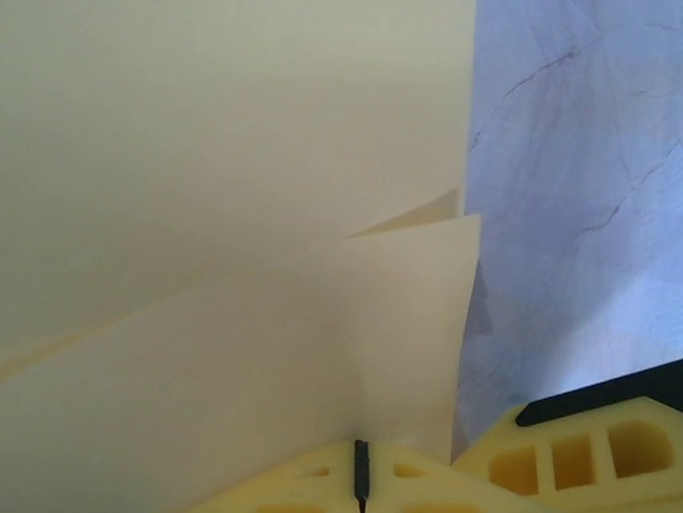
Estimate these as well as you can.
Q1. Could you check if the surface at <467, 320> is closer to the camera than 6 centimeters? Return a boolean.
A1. False

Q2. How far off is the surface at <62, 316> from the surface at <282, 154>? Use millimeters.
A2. About 32 millimeters

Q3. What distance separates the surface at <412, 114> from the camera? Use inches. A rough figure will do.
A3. About 3 inches

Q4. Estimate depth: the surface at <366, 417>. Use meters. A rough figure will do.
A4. About 0.09 meters

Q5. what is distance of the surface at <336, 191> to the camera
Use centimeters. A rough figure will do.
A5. About 8 centimeters

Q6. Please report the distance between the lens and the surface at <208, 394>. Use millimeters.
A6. About 70 millimeters

